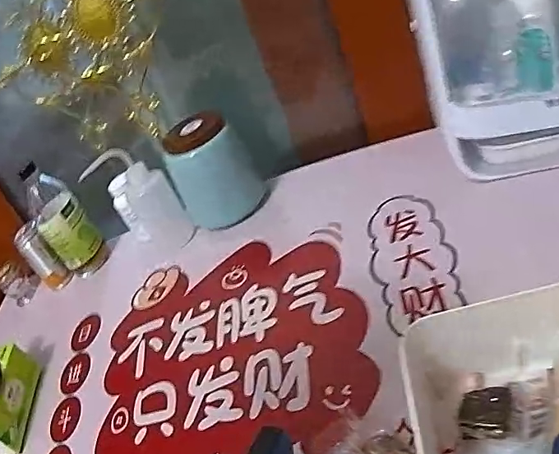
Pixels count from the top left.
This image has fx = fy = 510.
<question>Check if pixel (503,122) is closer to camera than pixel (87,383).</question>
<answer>Yes.</answer>
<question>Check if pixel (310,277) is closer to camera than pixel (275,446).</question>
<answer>No.</answer>
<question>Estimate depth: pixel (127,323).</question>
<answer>Looks like 63.2 cm.</answer>
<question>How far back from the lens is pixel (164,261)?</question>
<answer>69.9 cm or so.</answer>
